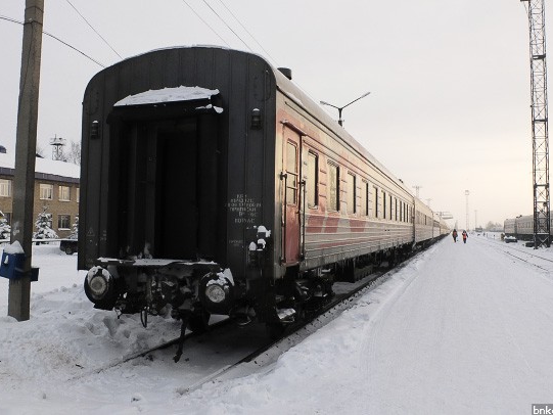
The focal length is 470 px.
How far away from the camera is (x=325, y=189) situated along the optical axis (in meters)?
7.69

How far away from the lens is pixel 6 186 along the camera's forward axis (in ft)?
121

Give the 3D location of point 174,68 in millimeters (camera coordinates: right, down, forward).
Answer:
(-1320, -1790, 6057)

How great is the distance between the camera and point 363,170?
10937 mm

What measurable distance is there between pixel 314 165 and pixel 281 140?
1.52m

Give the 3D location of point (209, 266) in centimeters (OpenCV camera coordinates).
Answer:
(-76, 67, 531)

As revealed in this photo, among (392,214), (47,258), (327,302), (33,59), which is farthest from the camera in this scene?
(47,258)

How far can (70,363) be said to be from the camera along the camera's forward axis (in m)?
5.48

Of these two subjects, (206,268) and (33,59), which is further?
(33,59)

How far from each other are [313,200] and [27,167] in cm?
431

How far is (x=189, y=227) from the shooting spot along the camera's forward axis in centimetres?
622

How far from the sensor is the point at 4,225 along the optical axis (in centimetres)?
3001

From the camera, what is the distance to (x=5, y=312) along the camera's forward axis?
7.35 metres

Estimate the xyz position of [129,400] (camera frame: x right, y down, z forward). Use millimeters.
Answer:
(-1429, 1871, 4548)

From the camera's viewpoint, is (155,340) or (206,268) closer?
(206,268)

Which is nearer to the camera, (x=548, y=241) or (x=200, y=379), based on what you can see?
(x=200, y=379)

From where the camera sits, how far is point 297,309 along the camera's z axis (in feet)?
23.1

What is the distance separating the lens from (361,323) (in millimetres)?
7272

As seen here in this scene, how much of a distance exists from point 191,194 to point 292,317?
7.08ft

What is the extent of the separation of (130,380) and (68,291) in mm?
5266

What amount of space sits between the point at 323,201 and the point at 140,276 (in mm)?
3170

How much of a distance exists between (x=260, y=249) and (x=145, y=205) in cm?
173

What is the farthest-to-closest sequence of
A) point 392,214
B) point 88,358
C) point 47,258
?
point 47,258, point 392,214, point 88,358
